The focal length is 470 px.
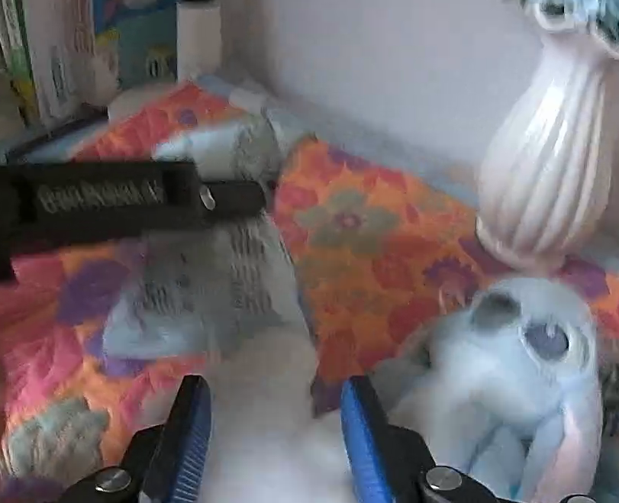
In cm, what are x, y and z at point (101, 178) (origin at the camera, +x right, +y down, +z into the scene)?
(-4.9, -1.7, 10.2)

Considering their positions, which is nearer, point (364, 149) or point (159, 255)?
point (159, 255)

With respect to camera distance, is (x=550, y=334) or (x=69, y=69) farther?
(x=69, y=69)

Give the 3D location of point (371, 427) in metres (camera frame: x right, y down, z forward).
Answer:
(0.014, 0.039, 0.098)

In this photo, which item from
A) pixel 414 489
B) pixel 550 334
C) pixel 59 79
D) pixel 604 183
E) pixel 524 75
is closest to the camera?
pixel 414 489

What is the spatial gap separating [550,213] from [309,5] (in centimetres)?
31.4

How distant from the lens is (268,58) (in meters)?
0.489

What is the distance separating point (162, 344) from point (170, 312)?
0.016 meters

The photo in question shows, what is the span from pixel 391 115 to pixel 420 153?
2.04 inches

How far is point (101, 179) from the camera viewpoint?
10.2cm

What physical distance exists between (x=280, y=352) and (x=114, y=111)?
36.9 cm

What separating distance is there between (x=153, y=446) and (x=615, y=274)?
348 millimetres

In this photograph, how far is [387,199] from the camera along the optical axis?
0.349 m

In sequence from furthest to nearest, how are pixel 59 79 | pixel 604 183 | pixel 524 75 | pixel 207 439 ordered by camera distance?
pixel 59 79
pixel 524 75
pixel 604 183
pixel 207 439

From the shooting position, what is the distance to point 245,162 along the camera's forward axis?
0.202 m

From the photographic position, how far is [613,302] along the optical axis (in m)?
0.284

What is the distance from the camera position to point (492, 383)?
145 millimetres

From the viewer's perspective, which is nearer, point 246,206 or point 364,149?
point 246,206

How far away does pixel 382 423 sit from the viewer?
100 mm

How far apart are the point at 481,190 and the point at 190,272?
8.51 inches

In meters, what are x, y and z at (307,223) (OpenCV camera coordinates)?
(-0.001, -0.019, 0.316)

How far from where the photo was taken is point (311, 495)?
12.7 centimetres

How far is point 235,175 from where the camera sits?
7.78 inches
